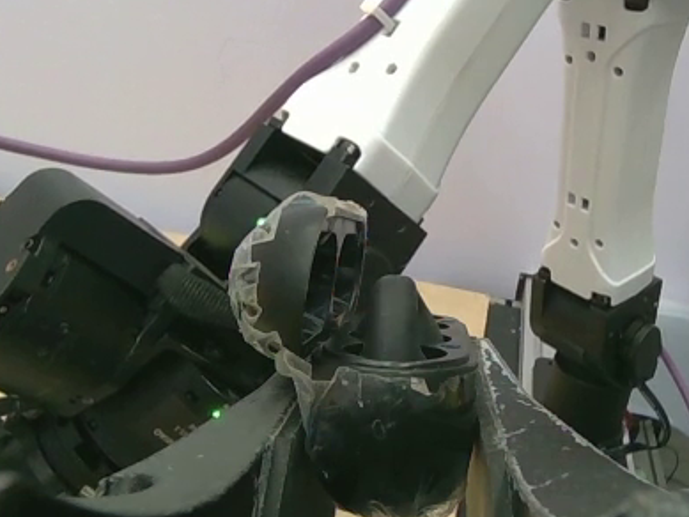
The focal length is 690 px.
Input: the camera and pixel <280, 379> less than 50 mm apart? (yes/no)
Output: no
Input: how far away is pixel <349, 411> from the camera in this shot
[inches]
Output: 4.1 in
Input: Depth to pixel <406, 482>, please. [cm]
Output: 10.5 cm
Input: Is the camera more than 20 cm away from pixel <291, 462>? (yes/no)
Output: no
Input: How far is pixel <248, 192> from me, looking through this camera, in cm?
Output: 28.5 cm
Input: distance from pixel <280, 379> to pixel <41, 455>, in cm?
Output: 17.0 cm
